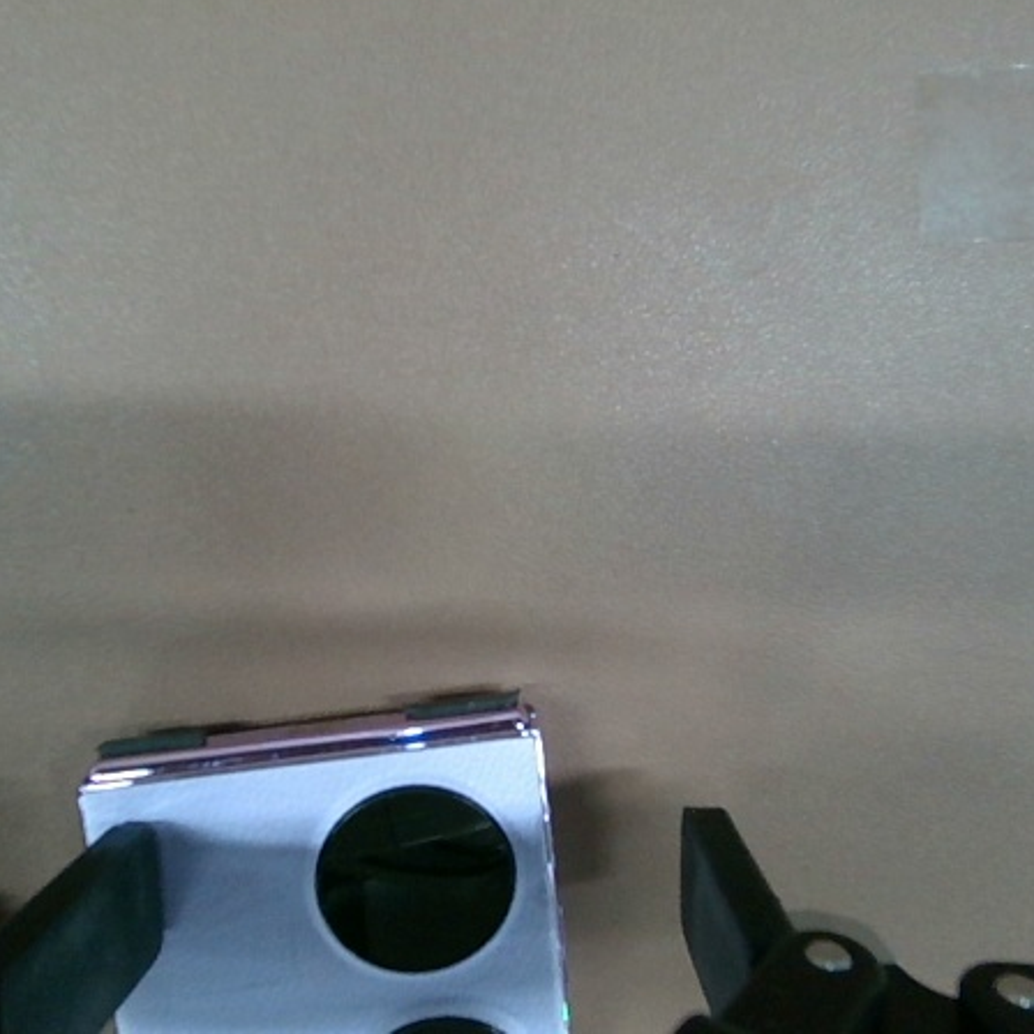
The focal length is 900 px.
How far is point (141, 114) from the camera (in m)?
0.143
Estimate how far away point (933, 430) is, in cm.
16.0
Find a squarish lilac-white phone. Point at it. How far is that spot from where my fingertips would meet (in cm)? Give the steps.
Where the fingertips would meet: at (421, 828), depth ≈ 16.4 cm
Squarish lilac-white phone: at (345, 862), depth ≈ 14.3 cm
Ahead = object depth - fingertip depth = 14.3 - 16.4 = -2.1 cm
Right of the fingertips ≈ -1.1 cm
Down from the fingertips ≈ -0.3 cm
Straight-line distance = √(ahead² + right² + down²) = √((-2.1)² + (-1.1)² + (-0.3)²) = 2.4 cm
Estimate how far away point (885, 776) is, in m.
0.166
